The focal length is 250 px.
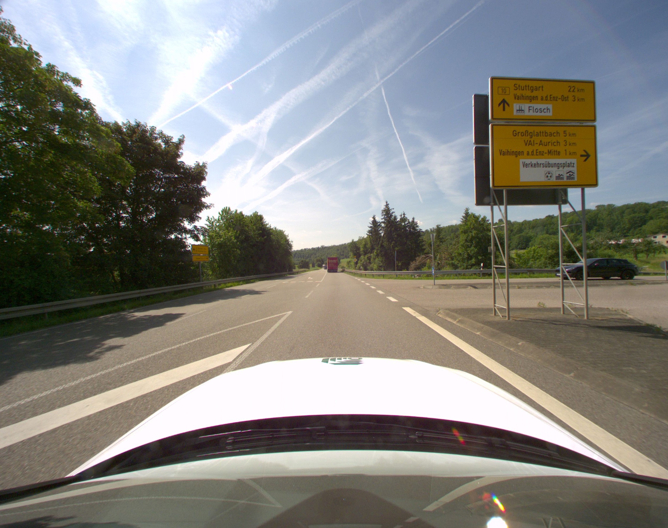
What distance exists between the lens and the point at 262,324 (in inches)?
255

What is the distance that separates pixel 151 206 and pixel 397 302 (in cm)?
1656

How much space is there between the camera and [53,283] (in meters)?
9.87

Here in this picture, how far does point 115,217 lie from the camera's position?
16.2 metres

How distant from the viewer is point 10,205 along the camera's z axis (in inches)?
328

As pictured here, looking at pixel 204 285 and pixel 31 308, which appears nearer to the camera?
pixel 31 308

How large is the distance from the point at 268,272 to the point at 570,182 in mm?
43304

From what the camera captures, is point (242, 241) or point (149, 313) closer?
point (149, 313)

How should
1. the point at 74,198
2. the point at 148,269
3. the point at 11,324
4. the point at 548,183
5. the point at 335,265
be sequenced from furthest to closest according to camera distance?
the point at 335,265
the point at 148,269
the point at 74,198
the point at 11,324
the point at 548,183

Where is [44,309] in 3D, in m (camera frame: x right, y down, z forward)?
(-9.56, 1.49, 8.11)

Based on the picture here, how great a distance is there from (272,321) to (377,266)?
3688cm

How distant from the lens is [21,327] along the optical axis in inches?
287

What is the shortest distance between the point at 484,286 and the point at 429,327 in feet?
34.7

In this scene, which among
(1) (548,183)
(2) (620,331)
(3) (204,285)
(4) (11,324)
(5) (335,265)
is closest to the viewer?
(2) (620,331)

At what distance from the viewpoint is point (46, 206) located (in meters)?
10.3

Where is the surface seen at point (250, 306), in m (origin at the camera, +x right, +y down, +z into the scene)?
(-3.27, 1.62, 9.24)

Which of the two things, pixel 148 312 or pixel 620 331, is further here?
pixel 148 312

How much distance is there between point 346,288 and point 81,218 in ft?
44.4

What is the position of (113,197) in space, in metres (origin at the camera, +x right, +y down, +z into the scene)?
(-11.77, -3.35, 13.05)

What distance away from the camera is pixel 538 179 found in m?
5.93

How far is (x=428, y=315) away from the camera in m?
7.21

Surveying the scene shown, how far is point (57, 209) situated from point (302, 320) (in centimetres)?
1201

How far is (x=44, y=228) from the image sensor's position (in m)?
10.1
